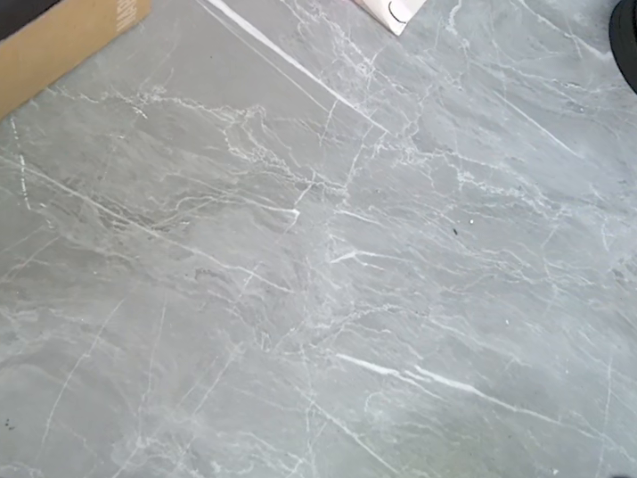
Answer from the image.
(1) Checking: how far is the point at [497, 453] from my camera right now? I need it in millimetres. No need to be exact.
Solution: Around 305 millimetres
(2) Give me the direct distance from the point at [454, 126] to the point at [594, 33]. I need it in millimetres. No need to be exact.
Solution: Around 140 millimetres
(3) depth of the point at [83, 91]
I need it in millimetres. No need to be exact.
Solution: Around 274 millimetres
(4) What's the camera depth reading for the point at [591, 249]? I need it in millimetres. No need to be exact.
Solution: Around 351 millimetres
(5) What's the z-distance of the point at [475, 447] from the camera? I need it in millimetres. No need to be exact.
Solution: Around 302 millimetres
